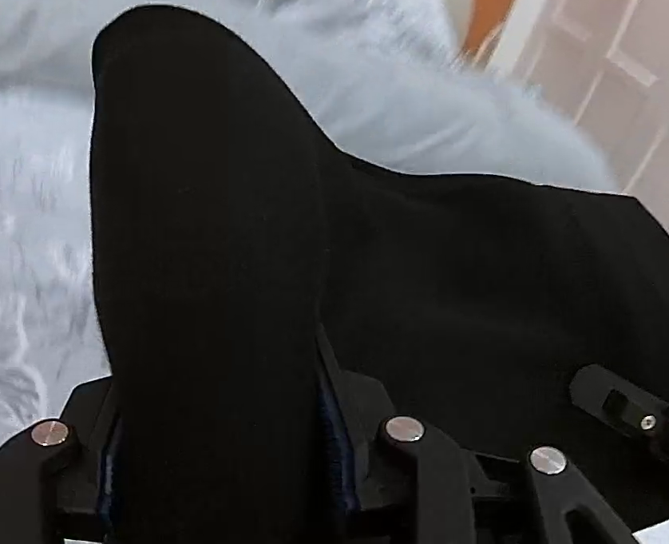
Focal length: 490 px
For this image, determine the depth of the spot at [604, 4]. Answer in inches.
63.8 inches
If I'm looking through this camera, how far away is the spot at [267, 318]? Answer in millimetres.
108 millimetres
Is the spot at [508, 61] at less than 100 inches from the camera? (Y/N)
Y
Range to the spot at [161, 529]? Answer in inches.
3.3 inches
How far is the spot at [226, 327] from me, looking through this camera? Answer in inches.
4.0 inches
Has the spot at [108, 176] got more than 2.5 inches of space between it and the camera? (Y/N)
Y
